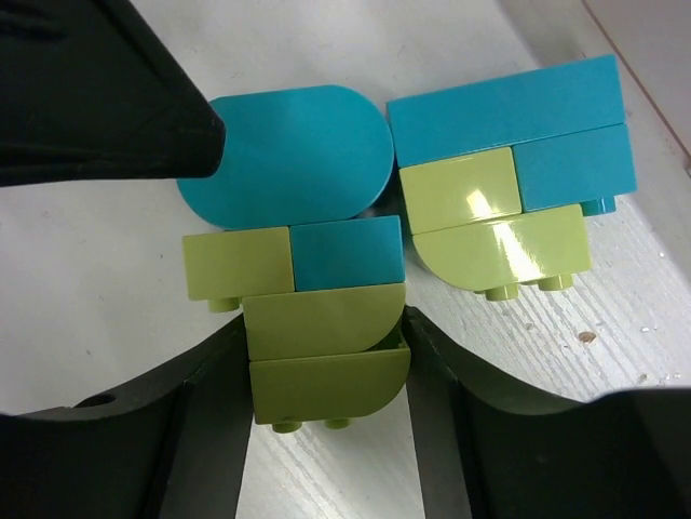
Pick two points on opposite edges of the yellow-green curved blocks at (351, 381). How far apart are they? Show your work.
Actual size ≈ 4.5 cm
Edge pixels: (254, 398), (407, 372)
Apparent size = √((407 - 254)² + (398 - 372)²) = 155 px
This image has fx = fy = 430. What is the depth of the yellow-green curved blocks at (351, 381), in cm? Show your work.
Depth = focal length · actual size / apparent size = 430 · 4.5 / 155 = 12.5 cm
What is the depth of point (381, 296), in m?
0.122
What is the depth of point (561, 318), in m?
0.149
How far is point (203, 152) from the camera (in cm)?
8.7
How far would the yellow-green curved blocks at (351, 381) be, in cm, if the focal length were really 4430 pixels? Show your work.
Depth = focal length · actual size / apparent size = 4430 · 4.5 / 155 = 128.6 cm
